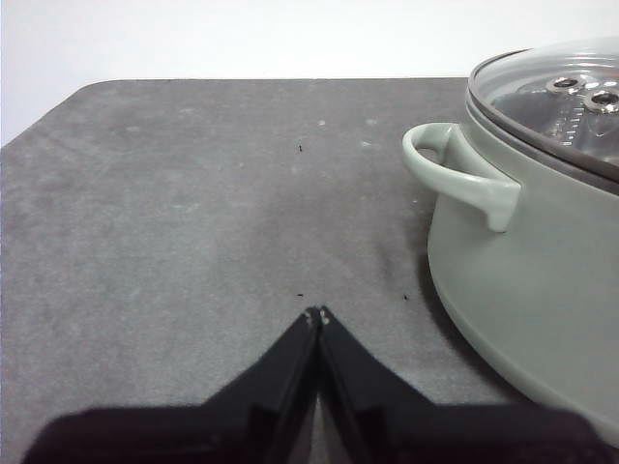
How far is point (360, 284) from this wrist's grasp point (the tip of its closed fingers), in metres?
0.186

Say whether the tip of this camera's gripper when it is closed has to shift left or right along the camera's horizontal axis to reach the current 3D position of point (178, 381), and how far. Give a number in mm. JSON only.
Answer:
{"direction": "left", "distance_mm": 78}

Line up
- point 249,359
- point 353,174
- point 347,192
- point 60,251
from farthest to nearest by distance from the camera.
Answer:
point 353,174
point 347,192
point 60,251
point 249,359

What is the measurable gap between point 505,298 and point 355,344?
0.132 m

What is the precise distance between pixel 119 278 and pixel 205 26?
512mm

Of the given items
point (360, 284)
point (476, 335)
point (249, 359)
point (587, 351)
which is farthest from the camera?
point (360, 284)

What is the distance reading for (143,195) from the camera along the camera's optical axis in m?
0.419

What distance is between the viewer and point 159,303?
11.82 inches

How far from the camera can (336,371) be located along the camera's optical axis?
0.091m

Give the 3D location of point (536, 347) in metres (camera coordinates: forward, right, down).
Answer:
(0.202, 0.100, 0.053)

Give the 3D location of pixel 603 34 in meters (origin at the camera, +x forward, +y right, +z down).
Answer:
(0.728, 0.475, -0.330)

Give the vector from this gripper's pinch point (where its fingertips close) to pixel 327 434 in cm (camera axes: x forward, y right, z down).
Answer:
(-2.4, 0.3, 2.3)

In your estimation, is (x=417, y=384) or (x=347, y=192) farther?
(x=347, y=192)

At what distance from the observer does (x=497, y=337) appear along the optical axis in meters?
0.221

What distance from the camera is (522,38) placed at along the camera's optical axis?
28.59 inches

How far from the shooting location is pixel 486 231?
0.208 metres

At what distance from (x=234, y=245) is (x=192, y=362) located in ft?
0.383

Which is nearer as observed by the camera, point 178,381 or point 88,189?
point 178,381

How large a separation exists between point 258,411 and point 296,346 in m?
0.042

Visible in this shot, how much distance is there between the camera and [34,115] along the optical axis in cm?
74.9

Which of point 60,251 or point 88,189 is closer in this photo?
point 60,251

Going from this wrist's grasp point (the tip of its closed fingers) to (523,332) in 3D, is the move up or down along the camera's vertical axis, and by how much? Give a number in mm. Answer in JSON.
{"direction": "down", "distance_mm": 19}

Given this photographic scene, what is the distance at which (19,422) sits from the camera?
0.228 meters

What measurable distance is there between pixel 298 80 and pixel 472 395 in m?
0.615

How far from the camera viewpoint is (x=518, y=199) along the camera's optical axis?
0.188 metres

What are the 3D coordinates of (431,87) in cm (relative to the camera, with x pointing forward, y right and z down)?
(69.9, 18.3, -23.1)

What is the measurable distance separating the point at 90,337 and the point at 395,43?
64.2 centimetres
